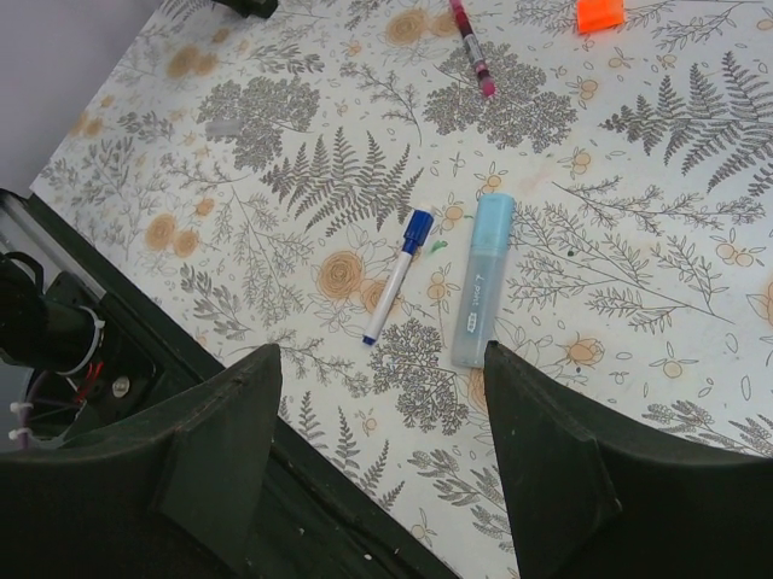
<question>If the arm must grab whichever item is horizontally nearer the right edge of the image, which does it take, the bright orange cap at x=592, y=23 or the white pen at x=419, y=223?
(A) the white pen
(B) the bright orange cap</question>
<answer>B</answer>
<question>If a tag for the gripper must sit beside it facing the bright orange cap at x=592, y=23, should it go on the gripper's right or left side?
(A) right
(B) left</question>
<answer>A</answer>
